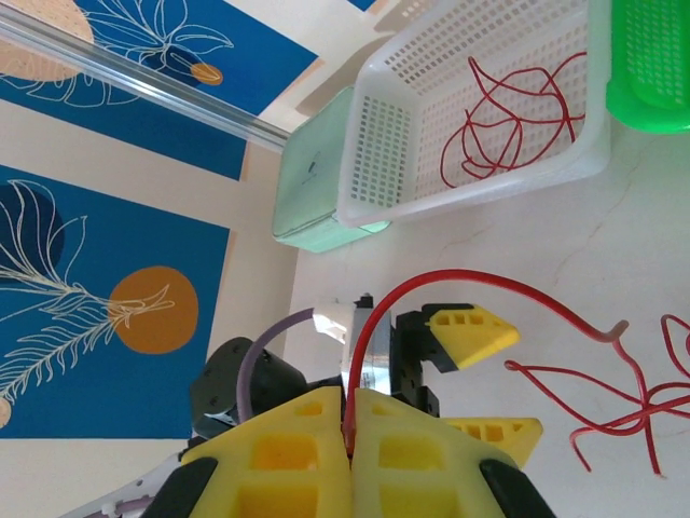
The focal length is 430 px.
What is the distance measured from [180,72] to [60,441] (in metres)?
0.67

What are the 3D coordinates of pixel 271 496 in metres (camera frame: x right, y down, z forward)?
(-0.010, 0.034, 0.060)

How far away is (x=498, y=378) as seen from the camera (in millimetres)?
443

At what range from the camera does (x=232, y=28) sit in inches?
26.60

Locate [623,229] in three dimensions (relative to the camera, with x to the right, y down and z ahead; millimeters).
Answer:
(252, -27, 376)

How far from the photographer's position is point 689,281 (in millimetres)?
329

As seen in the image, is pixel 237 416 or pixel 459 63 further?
pixel 459 63

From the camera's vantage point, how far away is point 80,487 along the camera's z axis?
2.204ft

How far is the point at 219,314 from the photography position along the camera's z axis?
84.1 centimetres

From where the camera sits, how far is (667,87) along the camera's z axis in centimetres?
34.4

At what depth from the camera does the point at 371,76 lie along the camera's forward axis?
2.038 feet

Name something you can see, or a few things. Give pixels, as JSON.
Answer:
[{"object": "red cable", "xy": [475, 276]}]

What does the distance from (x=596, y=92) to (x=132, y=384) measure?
77.8 cm

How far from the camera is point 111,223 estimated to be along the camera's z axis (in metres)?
0.75

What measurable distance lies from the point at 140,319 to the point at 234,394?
22.18 inches

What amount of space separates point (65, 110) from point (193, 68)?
0.23m

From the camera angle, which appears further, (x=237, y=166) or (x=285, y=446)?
(x=237, y=166)

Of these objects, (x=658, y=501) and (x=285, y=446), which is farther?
(x=658, y=501)
